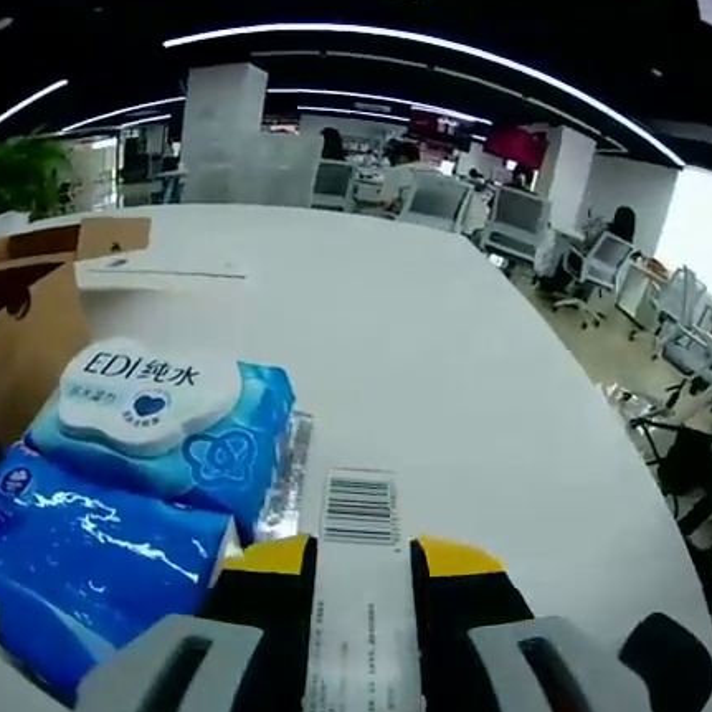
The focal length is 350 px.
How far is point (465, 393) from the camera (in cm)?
29.9
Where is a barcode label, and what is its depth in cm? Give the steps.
Pixel: (359, 501)
Edges: (325, 504), (393, 508)
Apparent span = sqrt((393 - 325)**2 + (508 - 504)**2) = 68 px
Real span ~ 4.0 cm
Distance = focal length * real span / apparent span = 350 * 4.0 / 68 = 20.6 cm
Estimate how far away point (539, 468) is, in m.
0.236
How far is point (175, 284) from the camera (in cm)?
40.7
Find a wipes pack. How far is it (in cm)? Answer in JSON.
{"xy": [185, 430], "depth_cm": 14.1}
